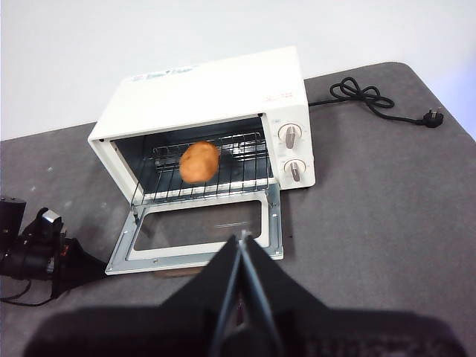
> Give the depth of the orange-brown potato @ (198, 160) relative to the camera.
roughly 57.0 cm
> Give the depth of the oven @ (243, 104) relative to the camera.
roughly 52.4 cm
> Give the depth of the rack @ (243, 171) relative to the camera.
roughly 65.3 cm
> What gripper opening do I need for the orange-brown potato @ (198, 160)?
roughly 6.7 cm
